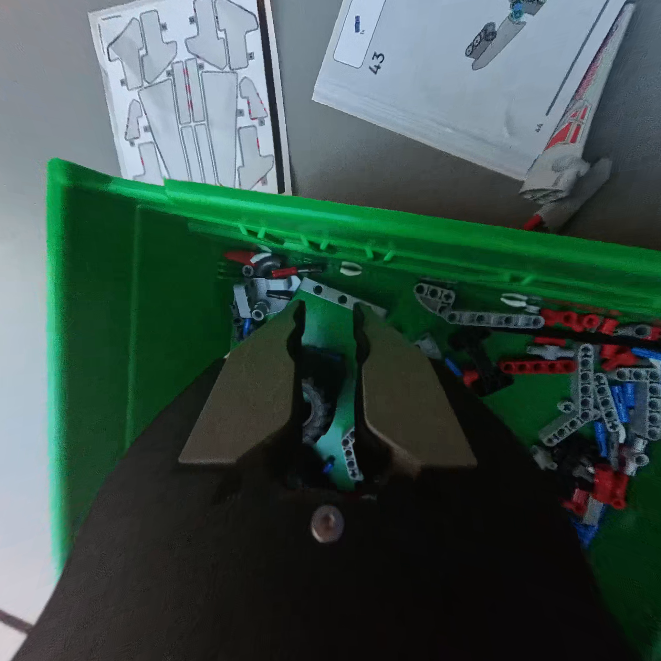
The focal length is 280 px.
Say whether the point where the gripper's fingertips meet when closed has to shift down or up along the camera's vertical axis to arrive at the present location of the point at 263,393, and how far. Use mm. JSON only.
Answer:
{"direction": "down", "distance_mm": 33}

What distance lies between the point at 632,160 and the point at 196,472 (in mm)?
237

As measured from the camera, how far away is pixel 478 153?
0.151 metres

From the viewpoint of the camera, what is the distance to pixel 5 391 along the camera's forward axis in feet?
0.740

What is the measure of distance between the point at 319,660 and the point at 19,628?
472 millimetres

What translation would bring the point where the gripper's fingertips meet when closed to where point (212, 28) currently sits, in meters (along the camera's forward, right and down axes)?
(0.005, -0.066, -0.156)

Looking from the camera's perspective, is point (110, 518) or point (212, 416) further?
point (212, 416)

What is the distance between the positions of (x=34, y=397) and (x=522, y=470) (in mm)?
325

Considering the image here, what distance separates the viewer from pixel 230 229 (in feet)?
0.397

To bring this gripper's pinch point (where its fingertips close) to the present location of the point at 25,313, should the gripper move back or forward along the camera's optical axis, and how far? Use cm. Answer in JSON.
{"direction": "forward", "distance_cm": 5.7}

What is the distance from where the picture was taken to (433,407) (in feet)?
0.253

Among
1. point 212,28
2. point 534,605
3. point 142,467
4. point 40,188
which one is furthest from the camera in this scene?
point 40,188

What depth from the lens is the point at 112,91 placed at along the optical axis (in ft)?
0.560

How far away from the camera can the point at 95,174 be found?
8.3 centimetres

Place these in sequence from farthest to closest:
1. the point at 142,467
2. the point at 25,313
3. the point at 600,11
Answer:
the point at 25,313 → the point at 600,11 → the point at 142,467

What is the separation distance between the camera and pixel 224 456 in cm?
6.5

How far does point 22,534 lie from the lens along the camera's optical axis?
254 millimetres

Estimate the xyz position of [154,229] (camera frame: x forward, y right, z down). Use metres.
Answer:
(0.111, -0.071, -0.041)

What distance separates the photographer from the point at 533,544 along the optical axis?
0.166 ft

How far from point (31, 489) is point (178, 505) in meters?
0.314

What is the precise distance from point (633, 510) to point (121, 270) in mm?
292

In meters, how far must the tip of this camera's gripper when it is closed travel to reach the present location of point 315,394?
0.052

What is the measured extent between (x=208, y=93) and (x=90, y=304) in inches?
5.82

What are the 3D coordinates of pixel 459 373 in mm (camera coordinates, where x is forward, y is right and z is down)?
(167, 78, 26)

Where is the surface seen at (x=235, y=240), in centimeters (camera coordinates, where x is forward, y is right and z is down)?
(14.7, -5.0, -4.8)

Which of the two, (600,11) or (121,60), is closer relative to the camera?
(600,11)
